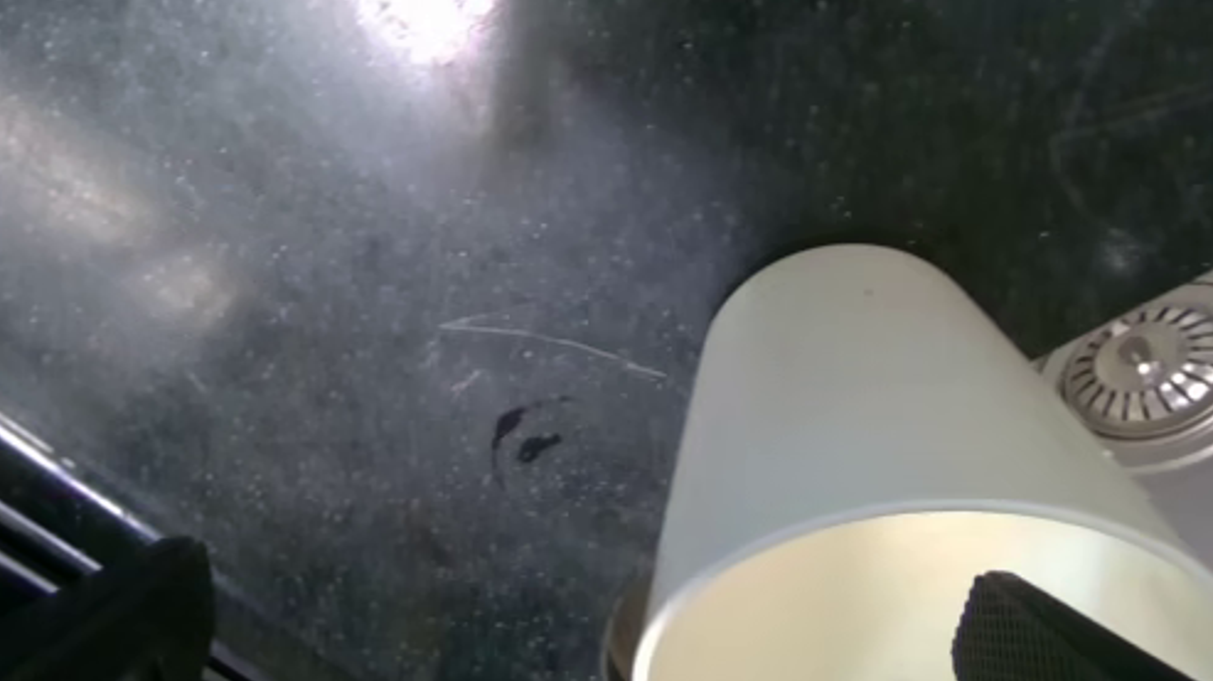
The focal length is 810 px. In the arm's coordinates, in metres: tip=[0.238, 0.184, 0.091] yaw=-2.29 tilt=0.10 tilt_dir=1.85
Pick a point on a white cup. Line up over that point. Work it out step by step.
White cup: pixel (909, 488)
Spot straight below the gripper: (615, 254)
Gap right in the picture: about 0.034 m
Gap up in the picture: about 0.017 m (measured in the arm's xy plane; from this camera angle, the point appears below the landing spot)
Picture right, in the arm's axes = (cos(yaw), sin(yaw)) = (cos(-2.29), sin(-2.29)) = (-0.659, -0.752)
Picture up, in the arm's axes = (-sin(yaw), cos(yaw)) = (0.752, -0.659)
Move = gap right * picture right + gap up * picture up = 0.034 * (-0.659, -0.752) + 0.017 * (0.752, -0.659) = (-0.010, -0.037) m
Goal = tip + move = (0.238, 0.184) + (-0.010, -0.037) = (0.228, 0.147) m
Length of the move = sqrt((-0.010)^2 + (-0.037)^2) = 0.038 m
Lined up before the move (within 0.02 m)? 0.038 >= 0.02, so no
